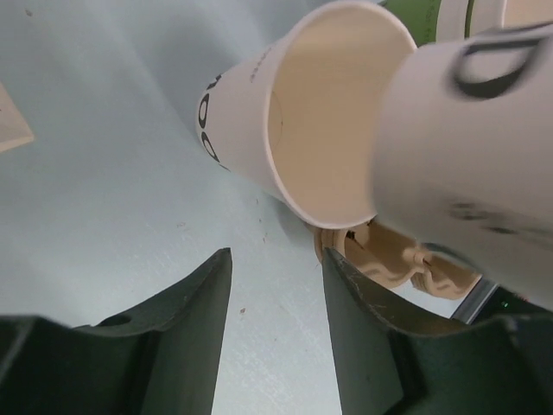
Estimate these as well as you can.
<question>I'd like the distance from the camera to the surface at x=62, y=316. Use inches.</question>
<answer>7.5</answer>
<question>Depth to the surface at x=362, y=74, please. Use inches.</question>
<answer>6.3</answer>
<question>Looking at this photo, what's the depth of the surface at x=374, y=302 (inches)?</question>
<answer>3.3</answer>
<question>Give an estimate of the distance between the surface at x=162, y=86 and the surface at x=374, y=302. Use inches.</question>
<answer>6.6</answer>
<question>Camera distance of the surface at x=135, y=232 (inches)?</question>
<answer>7.9</answer>
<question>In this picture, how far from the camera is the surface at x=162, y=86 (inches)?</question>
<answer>7.5</answer>
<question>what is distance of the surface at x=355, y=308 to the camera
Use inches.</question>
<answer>3.3</answer>
